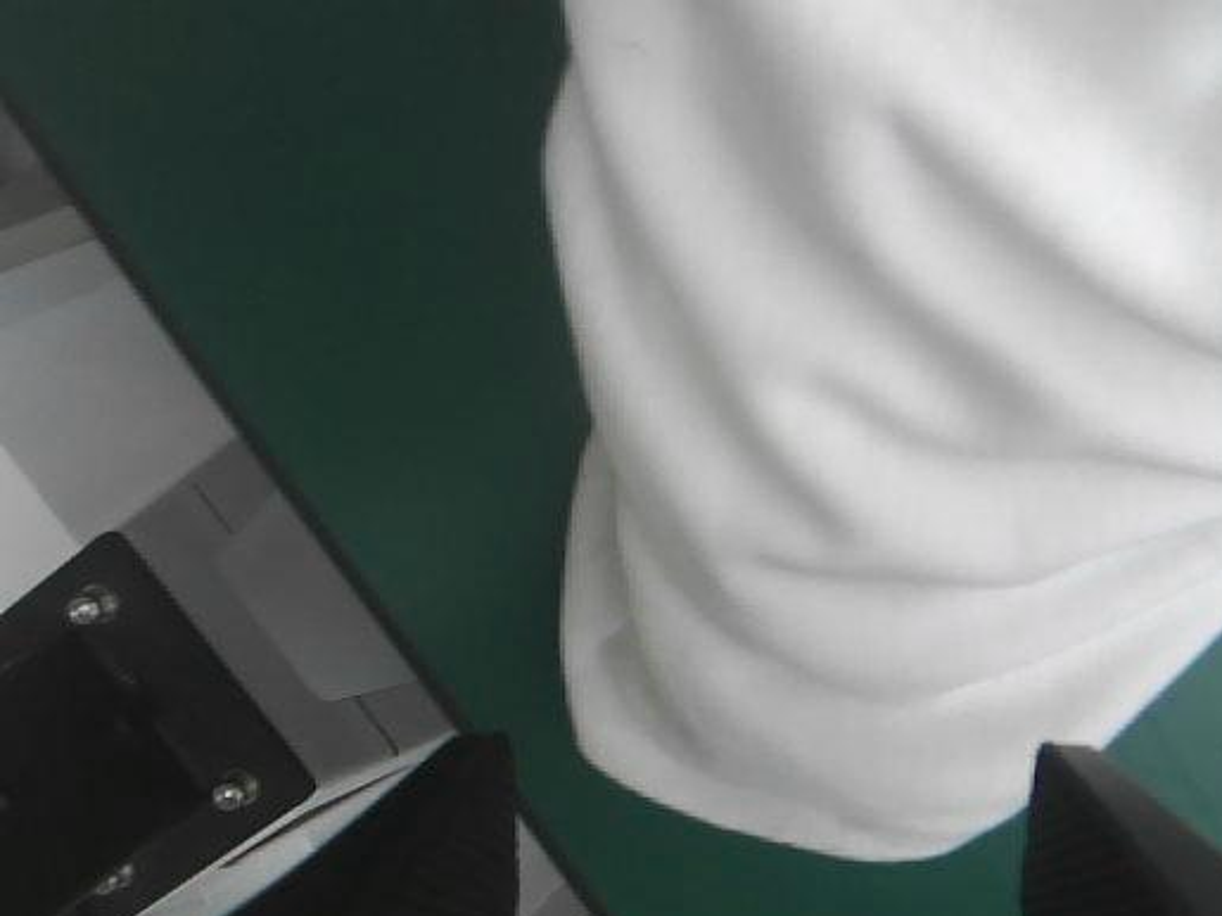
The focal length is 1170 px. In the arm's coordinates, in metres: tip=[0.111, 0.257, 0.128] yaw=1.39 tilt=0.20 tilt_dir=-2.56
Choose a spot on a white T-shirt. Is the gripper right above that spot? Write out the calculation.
White T-shirt: at (1004, 321)
Going straight down, the gripper lands at: (796, 727)
Gap right in the picture ~ 0.021 m
Gap up in the picture ~ 0.053 m
Picture right, in the arm's axes = (cos(yaw), sin(yaw)) = (cos(1.39), sin(1.39)) = (0.180, 0.984)
Picture up, in the arm's axes = (-sin(yaw), cos(yaw)) = (-0.984, 0.180)
Move = gap right * picture right + gap up * picture up = 0.021 * (0.180, 0.984) + 0.053 * (-0.984, 0.180) = (-0.048, 0.030) m
Goal = tip + move = (0.111, 0.257) + (-0.048, 0.030) = (0.063, 0.287) m
Length of the move = sqrt((-0.048)**2 + 0.030**2) = 0.057 m
Lined up (within 0.02 m)? 0.057 >= 0.02, so no
